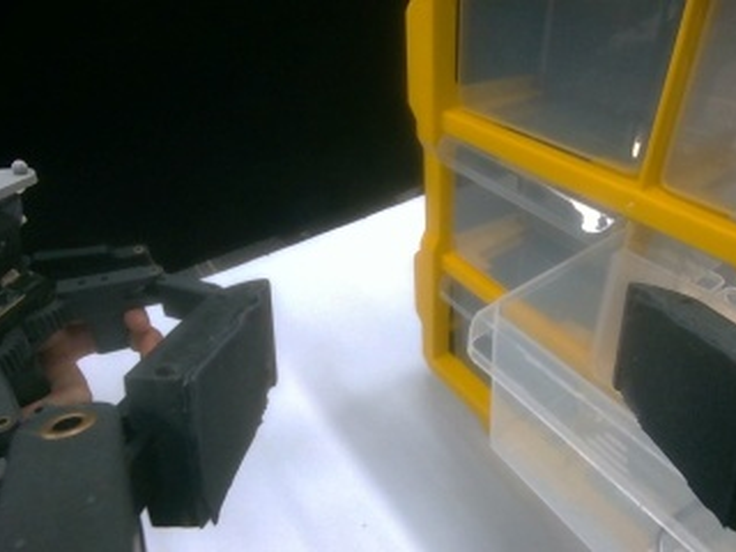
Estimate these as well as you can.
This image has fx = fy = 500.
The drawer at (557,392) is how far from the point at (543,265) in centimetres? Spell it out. Thirteen centimetres
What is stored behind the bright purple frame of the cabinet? The cabinet's frame is yellow, not purple.
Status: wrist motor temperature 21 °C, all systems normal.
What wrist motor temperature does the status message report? 21 °C
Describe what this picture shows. Dark gripper jaws are near a storage cabinet with see-through drawers, one of them pulled out, on a white surface with a black background and part of a hand visible at the left.
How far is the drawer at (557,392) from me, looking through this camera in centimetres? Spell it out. Fourteen centimetres
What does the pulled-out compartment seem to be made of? It seems to be made of clear plastic.
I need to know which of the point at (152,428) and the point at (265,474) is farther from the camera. The point at (265,474)
